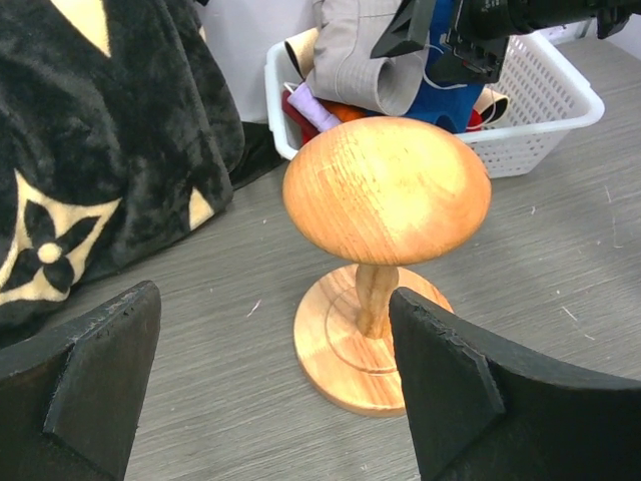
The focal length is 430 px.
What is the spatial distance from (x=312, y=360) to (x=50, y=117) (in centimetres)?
30.9

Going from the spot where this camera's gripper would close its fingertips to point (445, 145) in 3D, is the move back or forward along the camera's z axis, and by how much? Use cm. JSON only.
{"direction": "forward", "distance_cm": 11.1}

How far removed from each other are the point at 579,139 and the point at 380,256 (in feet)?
1.649

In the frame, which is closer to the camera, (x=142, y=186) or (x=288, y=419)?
(x=288, y=419)

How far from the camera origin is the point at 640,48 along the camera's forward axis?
0.727 m

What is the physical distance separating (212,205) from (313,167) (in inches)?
10.73

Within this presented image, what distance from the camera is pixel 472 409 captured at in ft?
0.292

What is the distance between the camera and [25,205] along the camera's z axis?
34.1 cm

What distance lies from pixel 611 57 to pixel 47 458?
0.889 metres

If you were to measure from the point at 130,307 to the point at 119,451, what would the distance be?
0.037 m

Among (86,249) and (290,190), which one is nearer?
(290,190)

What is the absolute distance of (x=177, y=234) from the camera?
49.4 centimetres

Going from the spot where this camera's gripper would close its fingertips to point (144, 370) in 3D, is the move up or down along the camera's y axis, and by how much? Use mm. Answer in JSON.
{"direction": "down", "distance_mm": 21}

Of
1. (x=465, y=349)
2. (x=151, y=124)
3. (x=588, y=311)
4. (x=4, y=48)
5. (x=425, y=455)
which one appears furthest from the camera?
(x=588, y=311)

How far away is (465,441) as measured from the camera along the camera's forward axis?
92 millimetres

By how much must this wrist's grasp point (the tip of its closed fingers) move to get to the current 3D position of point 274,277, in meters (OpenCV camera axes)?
(-0.035, 0.022, 0.334)

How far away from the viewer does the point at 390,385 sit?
0.380 metres

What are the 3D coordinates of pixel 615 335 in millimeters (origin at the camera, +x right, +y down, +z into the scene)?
(273, 88, 427)

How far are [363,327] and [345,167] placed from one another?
19.2cm

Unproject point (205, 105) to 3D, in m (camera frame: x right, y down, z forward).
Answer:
(-0.130, -0.152, 0.479)

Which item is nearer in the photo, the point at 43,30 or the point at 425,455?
the point at 425,455

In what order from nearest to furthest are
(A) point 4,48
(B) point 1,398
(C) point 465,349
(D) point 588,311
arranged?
1. (B) point 1,398
2. (C) point 465,349
3. (A) point 4,48
4. (D) point 588,311

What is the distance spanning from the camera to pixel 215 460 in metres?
0.363

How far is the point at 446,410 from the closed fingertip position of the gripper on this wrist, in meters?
0.068

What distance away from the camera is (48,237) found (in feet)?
1.216

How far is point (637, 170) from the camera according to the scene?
561 millimetres

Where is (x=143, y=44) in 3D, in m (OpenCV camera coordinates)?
(-0.160, -0.177, 0.377)
